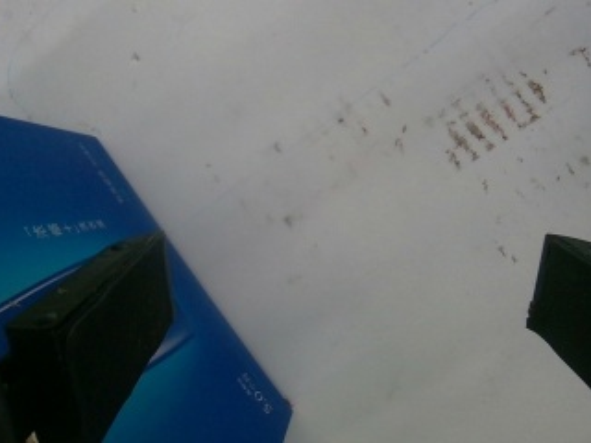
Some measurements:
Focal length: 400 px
Estimate the real-world distance between the spot at (63, 71) and the spot at (10, 34).
0.048 metres
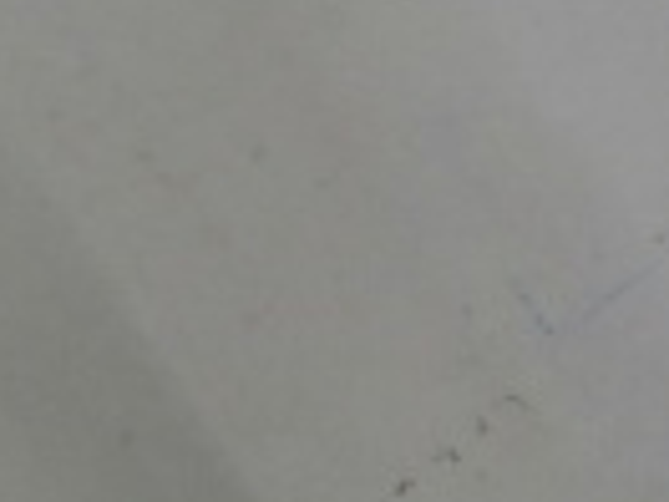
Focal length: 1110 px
Estimate the real-world distance between the spot at (144, 296) and the spot at (276, 88).
0.053 metres
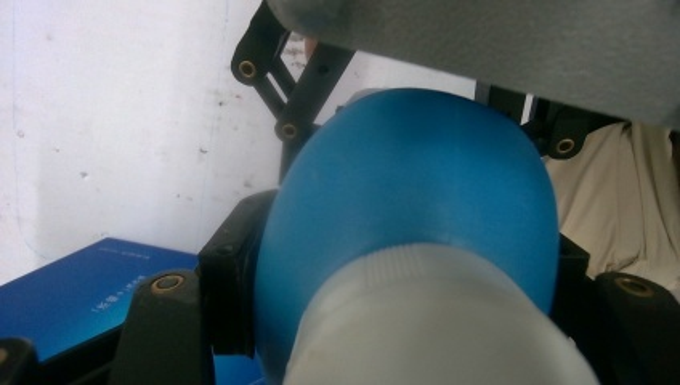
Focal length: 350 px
Estimate the real-world distance between the spot at (547, 294) and the spot at (97, 55).
0.376 metres
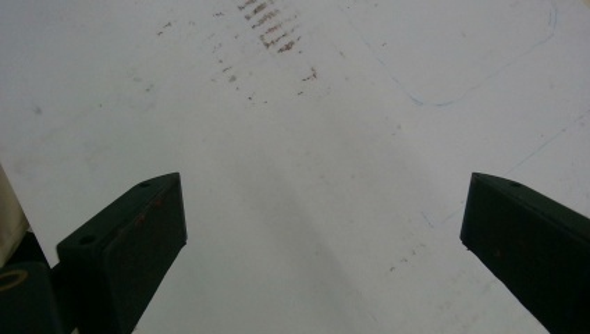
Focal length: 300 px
Estimate the real-world distance between the spot at (110, 116) and the spot at (206, 230).
0.121 metres
